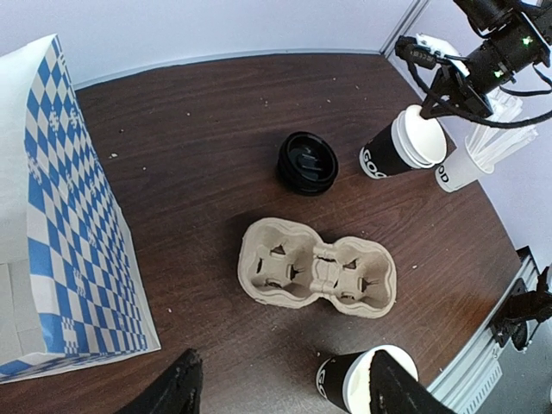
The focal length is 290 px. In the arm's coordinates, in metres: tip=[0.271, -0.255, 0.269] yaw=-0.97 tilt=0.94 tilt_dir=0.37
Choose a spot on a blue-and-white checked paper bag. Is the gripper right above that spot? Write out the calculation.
Blue-and-white checked paper bag: at (75, 310)
Spot straight below the gripper: (221, 354)
Offset right in the picture ≈ -0.078 m
Offset up in the picture ≈ 0.011 m
Picture right, in the arm's axes = (cos(yaw), sin(yaw)) = (cos(-0.97), sin(-0.97)) = (0.565, -0.825)
Picture up, in the arm's axes = (-sin(yaw), cos(yaw)) = (0.825, 0.565)
Move = offset right × picture right + offset up × picture up = -0.078 × (0.565, -0.825) + 0.011 × (0.825, 0.565) = (-0.035, 0.071) m
New position = tip + move = (0.271, -0.255) + (-0.035, 0.071) = (0.236, -0.184) m
Length of the move = √((-0.035)² + 0.071²) = 0.079 m
Lined up (within 0.02 m)? 0.079 ≥ 0.02, so no
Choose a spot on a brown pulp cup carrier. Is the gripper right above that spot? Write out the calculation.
Brown pulp cup carrier: at (288, 269)
Spot straight below the gripper: (221, 354)
Offset right in the picture ≈ 0.081 m
Offset up in the picture ≈ 0.114 m
Picture right, in the arm's axes = (cos(yaw), sin(yaw)) = (cos(-0.97), sin(-0.97)) = (0.565, -0.825)
Picture up, in the arm's axes = (-sin(yaw), cos(yaw)) = (0.825, 0.565)
Move = offset right × picture right + offset up × picture up = 0.081 × (0.565, -0.825) + 0.114 × (0.825, 0.565) = (0.140, -0.002) m
New position = tip + move = (0.271, -0.255) + (0.140, -0.002) = (0.411, -0.257) m
Length of the move = √(0.140² + (-0.002)²) = 0.140 m
Lined up (within 0.02 m)? 0.140 ≥ 0.02, so no
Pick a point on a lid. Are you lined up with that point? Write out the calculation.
Lid: at (307, 161)
Spot straight below the gripper: (221, 354)
Offset right in the picture ≈ 0.099 m
Offset up in the picture ≈ 0.268 m
Picture right, in the arm's axes = (cos(yaw), sin(yaw)) = (cos(-0.97), sin(-0.97)) = (0.565, -0.825)
Picture up, in the arm's axes = (-sin(yaw), cos(yaw)) = (0.825, 0.565)
Move = offset right × picture right + offset up × picture up = 0.099 × (0.565, -0.825) + 0.268 × (0.825, 0.565) = (0.277, 0.070) m
New position = tip + move = (0.271, -0.255) + (0.277, 0.070) = (0.548, -0.185) m
Length of the move = √(0.277² + 0.070²) = 0.286 m
Lined up (within 0.02 m)? 0.286 ≥ 0.02, so no
